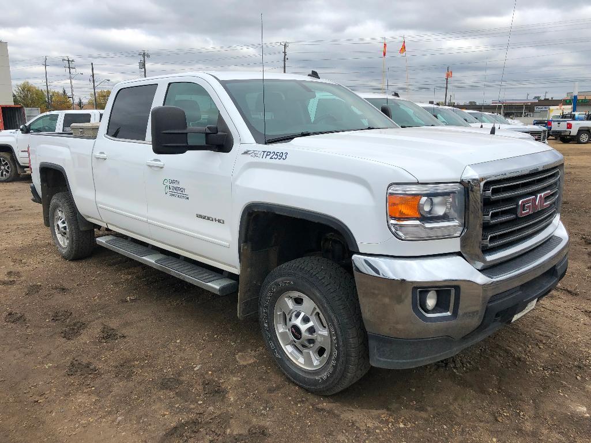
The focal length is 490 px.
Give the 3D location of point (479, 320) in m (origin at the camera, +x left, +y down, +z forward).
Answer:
(-0.97, 0.52, 2.58)

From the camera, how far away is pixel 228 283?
3613 mm

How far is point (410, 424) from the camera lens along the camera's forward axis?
2826mm

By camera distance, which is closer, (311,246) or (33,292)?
(311,246)

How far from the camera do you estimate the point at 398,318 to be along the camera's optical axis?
8.25 ft

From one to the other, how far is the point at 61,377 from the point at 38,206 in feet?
26.4

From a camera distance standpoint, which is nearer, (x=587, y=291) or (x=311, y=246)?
(x=311, y=246)

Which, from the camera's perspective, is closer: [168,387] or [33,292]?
[168,387]

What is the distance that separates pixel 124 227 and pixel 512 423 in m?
3.72

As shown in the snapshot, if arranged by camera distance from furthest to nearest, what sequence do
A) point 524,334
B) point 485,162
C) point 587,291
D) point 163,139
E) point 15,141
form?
point 15,141 > point 587,291 > point 524,334 > point 163,139 > point 485,162

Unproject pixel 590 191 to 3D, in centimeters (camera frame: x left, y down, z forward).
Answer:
(-636, -65, 1059)

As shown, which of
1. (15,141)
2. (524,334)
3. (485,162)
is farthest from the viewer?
(15,141)

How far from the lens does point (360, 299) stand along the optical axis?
8.58ft

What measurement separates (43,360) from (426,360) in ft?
9.09

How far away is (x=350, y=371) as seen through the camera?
2812mm

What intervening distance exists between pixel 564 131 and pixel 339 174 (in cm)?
2913

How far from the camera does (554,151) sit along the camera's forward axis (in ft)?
11.3

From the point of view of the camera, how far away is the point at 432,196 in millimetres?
2479

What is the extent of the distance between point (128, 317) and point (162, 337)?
0.59 meters

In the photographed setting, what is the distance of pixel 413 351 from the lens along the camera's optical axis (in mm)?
2609

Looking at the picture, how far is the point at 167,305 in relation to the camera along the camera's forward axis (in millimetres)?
4660

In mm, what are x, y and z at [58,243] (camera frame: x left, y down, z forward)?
(3026, 287, 6266)

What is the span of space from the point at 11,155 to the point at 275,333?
1361 centimetres
